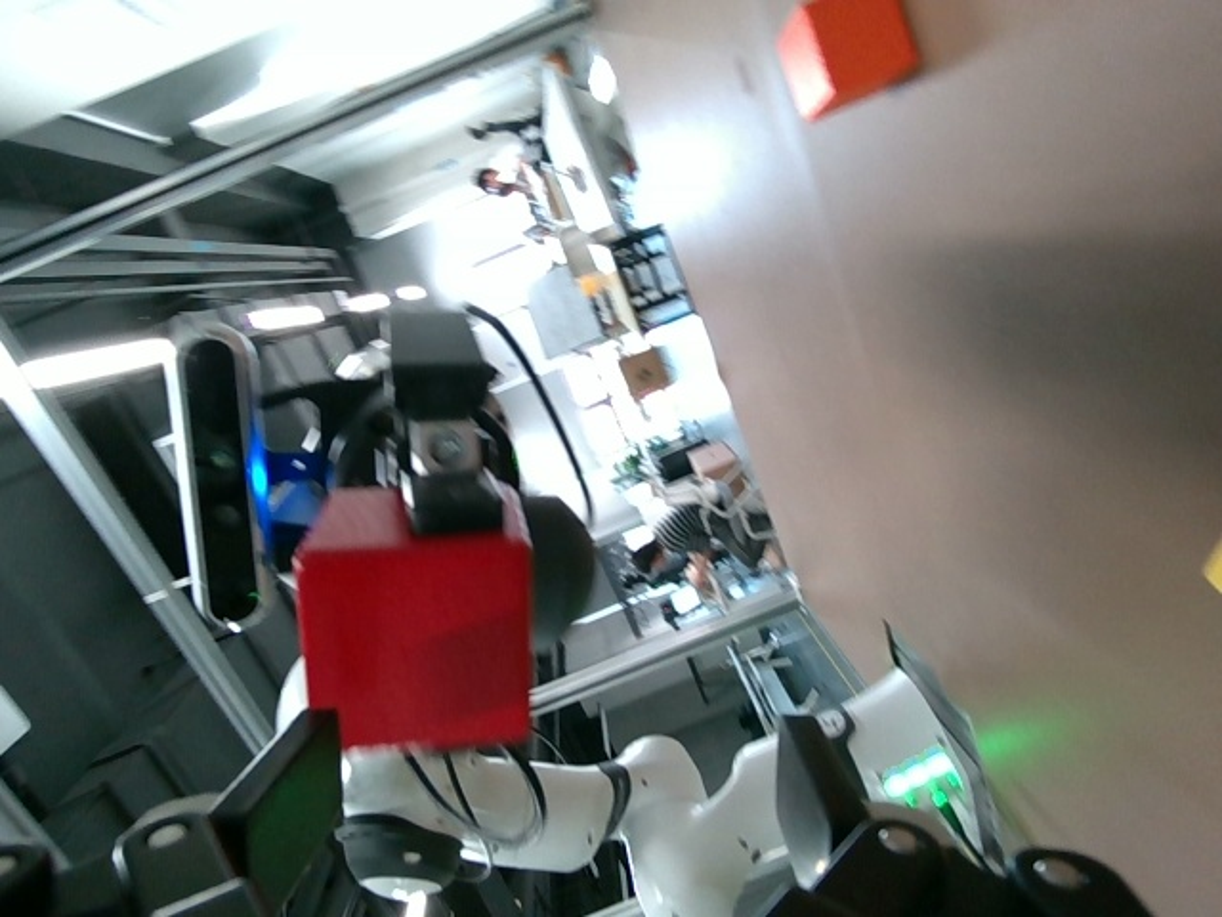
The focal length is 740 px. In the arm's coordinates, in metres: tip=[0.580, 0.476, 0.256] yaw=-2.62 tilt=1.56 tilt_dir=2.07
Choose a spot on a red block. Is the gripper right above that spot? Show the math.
Red block: pixel (417, 621)
Going straight down, the gripper lands: right of the image
Error right in the image ≈ -0.028 m
Error up in the image ≈ -0.042 m
Image right, in the arm's axes = (cos(yaw), sin(yaw)) = (cos(-2.62), sin(-2.62)) = (-0.867, -0.498)
Image up, in the arm's axes = (-sin(yaw), cos(yaw)) = (0.498, -0.867)
Move = error right · image right + error up · image up = -0.028 · (-0.867, -0.498) + (-0.042) · (0.498, -0.867) = (0.003, 0.050) m
Goal = tip + move = (0.580, 0.476) + (0.003, 0.050) = (0.583, 0.526) m
Distance to move = √(0.003² + 0.050²) = 0.050 m
Lined up (within 0.02 m)? 0.050 ≥ 0.02, so no
